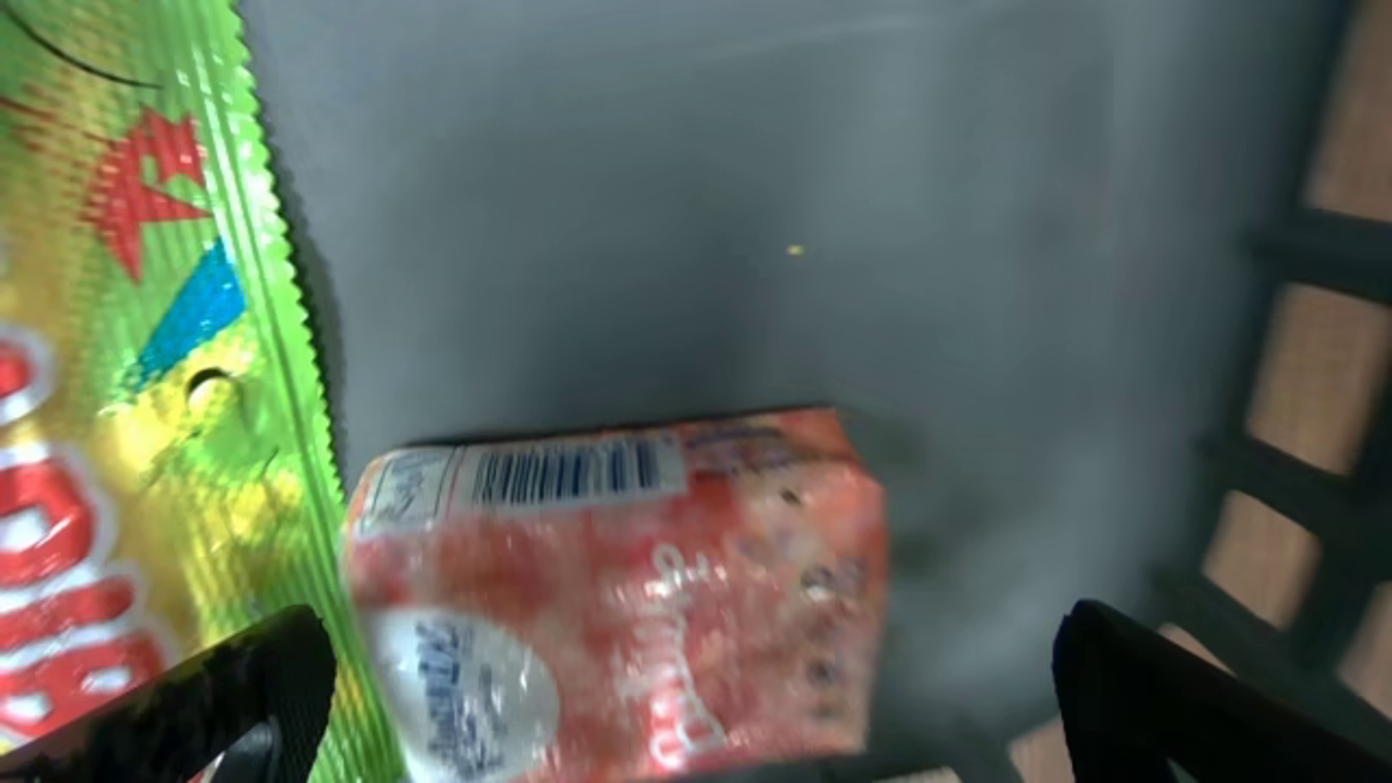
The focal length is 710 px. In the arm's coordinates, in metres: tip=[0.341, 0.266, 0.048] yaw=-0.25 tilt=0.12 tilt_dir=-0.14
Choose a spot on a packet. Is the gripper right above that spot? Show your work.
Packet: at (616, 583)
Spot straight below the gripper: (686, 612)
Error right in the picture ≈ -0.009 m
Error up in the picture ≈ 0.006 m
Picture right, in the arm's axes = (cos(yaw), sin(yaw)) = (cos(-0.25), sin(-0.25)) = (0.969, -0.247)
Picture up, in the arm's axes = (-sin(yaw), cos(yaw)) = (0.247, 0.969)
Move = error right * picture right + error up * picture up = -0.009 * (0.969, -0.247) + 0.006 * (0.247, 0.969) = (-0.007, 0.008) m
Goal = tip + move = (0.341, 0.266) + (-0.007, 0.008) = (0.334, 0.274) m
Length of the move = sqrt((-0.007)^2 + 0.008^2) = 0.011 m
Lined up (within 0.02 m)? 0.011 < 0.02, so yes
